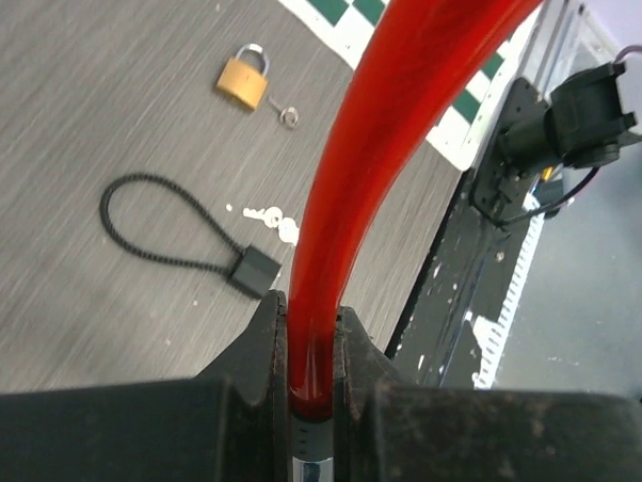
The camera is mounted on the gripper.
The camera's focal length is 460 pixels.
### What does the lock measure across in cm? Digits only.
3.7

### How far is the lock from me, looking through this camera in cm? Digits only.
38.2

